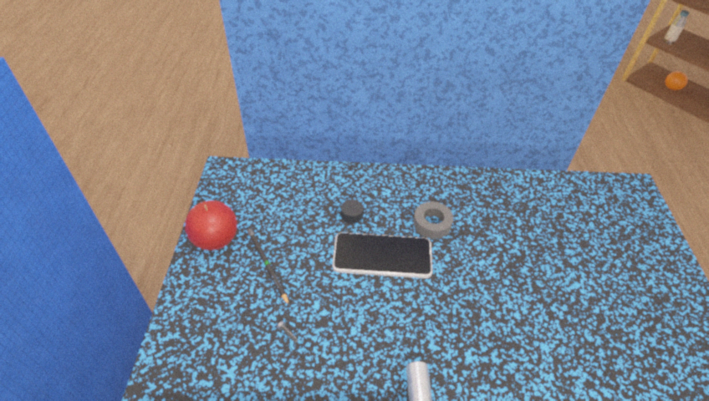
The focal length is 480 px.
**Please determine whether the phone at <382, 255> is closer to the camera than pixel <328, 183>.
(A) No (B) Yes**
B

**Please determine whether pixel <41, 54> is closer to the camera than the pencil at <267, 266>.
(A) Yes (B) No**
B

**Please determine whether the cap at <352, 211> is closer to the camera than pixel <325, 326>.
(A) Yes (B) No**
B

